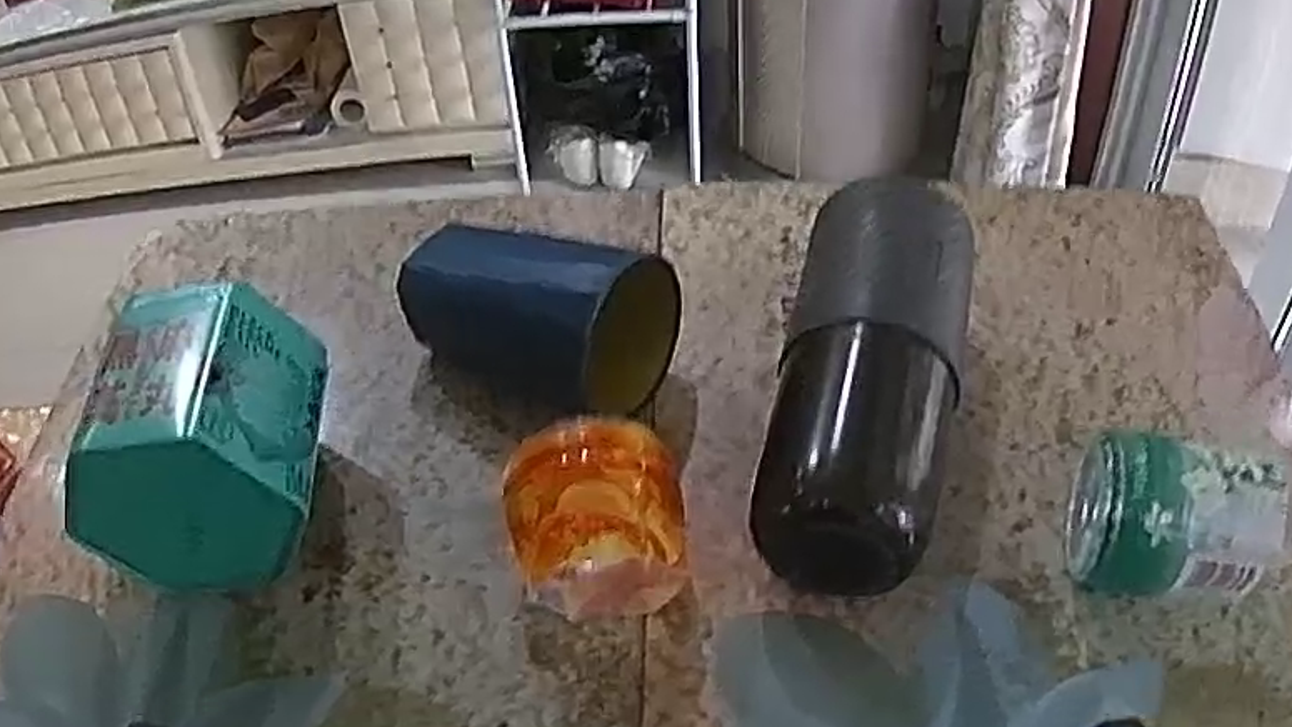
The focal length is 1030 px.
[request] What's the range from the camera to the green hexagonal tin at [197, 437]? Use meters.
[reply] Approx. 0.341 meters.
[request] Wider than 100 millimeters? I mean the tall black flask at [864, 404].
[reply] No.
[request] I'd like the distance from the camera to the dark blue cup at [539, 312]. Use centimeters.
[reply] Approx. 42.0 centimeters.
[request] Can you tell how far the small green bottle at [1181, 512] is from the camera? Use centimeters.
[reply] Approx. 33.5 centimeters.
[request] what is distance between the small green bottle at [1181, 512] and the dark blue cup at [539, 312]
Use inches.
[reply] Approx. 10.4 inches.
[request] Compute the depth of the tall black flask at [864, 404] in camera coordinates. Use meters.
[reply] Approx. 0.369 meters.
